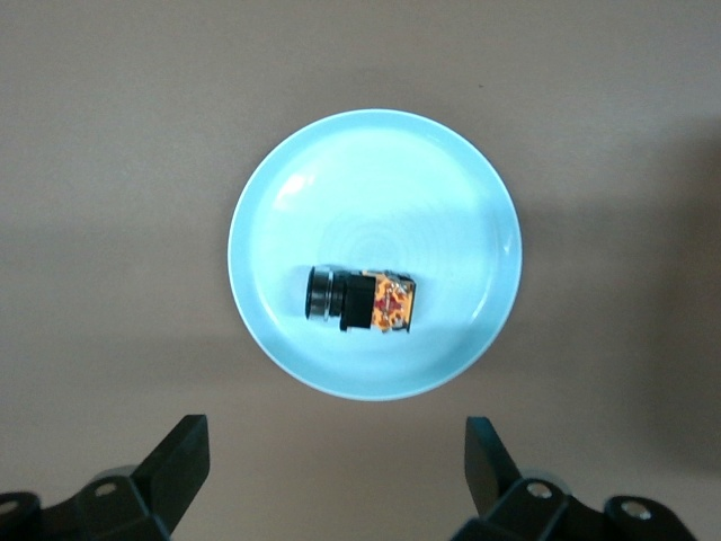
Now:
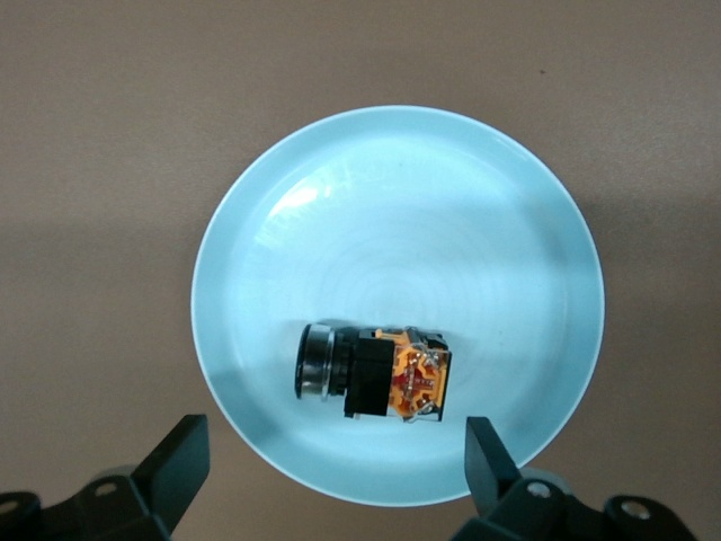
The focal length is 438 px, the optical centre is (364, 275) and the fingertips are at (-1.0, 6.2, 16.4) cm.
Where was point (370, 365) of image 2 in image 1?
[359, 293]
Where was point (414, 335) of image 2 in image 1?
[389, 274]
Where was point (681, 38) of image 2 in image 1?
[575, 66]
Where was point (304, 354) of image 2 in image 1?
[312, 286]
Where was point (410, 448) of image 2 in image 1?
[387, 356]
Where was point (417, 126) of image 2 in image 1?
[393, 124]
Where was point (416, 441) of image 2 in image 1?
[391, 347]
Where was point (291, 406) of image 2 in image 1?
[301, 324]
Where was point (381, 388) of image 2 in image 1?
[366, 309]
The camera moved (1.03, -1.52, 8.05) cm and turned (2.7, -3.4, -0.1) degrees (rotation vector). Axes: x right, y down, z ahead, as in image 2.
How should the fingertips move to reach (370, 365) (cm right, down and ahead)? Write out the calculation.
In image 1: (359, 293)
Lens distortion: small
Corrected for the turn = (359, 293) rotated by (-2.7, 3.4, 0.1) degrees = (385, 314)
Disparity in y = 314 - 365 = -51 px
Pixels from centre = 314 - 275 = 39 px
Depth = (focal length * move down - pixels from centre * move ahead) / disparity = (438 * (-1.52) - 39 * 8.05) / (-51) = (-665.76 - 313.95) / (-51) = -979.71 / (-51) = 19.2 cm
Right of the camera = (x - centre x) * depth / focal length = (370 - 364) * 19.2 / 438 = 0.3 cm
Down from the camera = (y - centre y) * depth / focal length = (365 - 275) * 19.2 / 438 = 3.9 cm
From the fingertips = (right, down, depth) - fingertips = (0.3, 3.9, 19.2) - (-1.0, 6.2, 16.4) = (1.3, -2.3, 2.8) cm
Would closing now pinch that exact spot? no
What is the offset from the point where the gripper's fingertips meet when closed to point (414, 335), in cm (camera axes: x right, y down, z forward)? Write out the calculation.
In image 1: (389, 274)
Lens distortion: small
Corrected for the turn = (389, 274) rotated by (-2.7, 3.4, 0.1) degrees = (415, 295)
Disparity in y = 295 - 335 = -40 px
Pixels from centre = 295 - 275 = 20 px
Depth = (focal length * move down - pixels from centre * move ahead) / disparity = (438 * (-1.52) - 20 * 8.05) / (-40) = (-665.76 - 161) / (-40) = -826.76 / (-40) = 20.7 cm
Right of the camera = (x - centre x) * depth / focal length = (414 - 364) * 20.7 / 438 = 2.4 cm
Down from the camera = (y - centre y) * depth / focal length = (335 - 275) * 20.7 / 438 = 2.8 cm
From the fingertips = (right, down, depth) - fingertips = (2.4, 2.8, 20.7) - (-1.0, 6.2, 16.4) = (3.4, -3.4, 4.3) cm
Would closing now pinch that exact spot? no
